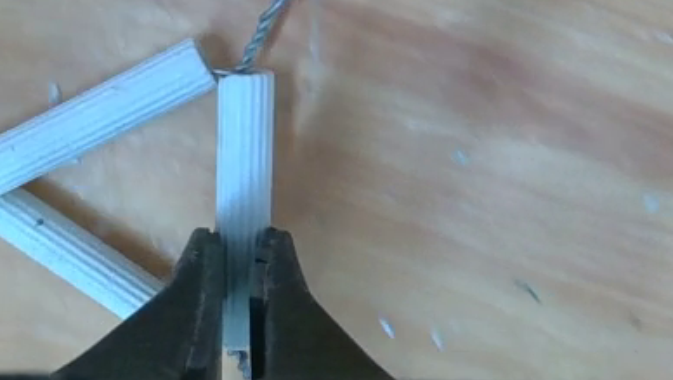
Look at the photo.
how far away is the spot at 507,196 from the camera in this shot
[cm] 15.5 cm.
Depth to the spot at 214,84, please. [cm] 14.3 cm.
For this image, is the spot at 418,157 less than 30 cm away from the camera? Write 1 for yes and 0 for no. 1
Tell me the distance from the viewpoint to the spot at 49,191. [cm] 15.4 cm.
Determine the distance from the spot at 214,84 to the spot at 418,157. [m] 0.044 m.
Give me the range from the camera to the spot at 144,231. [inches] 6.2 in.
